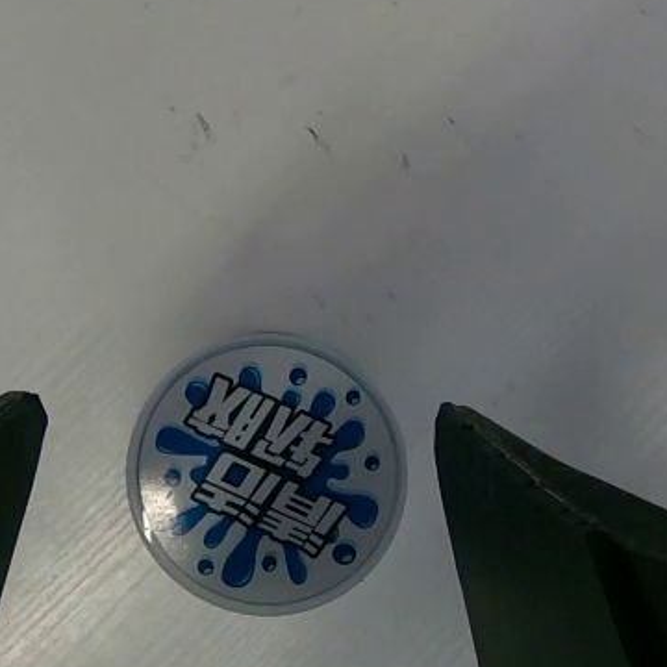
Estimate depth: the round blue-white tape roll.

~0.163 m

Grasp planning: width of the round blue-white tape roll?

~0.062 m

